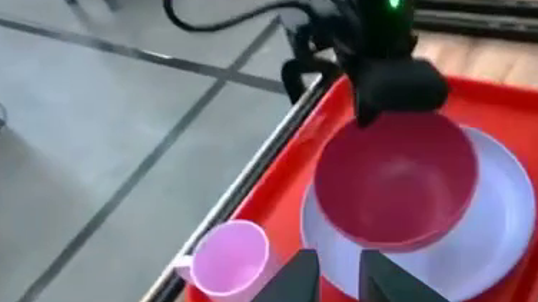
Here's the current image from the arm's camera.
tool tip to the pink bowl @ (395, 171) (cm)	37.1
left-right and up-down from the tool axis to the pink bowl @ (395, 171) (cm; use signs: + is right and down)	8.3, 8.1
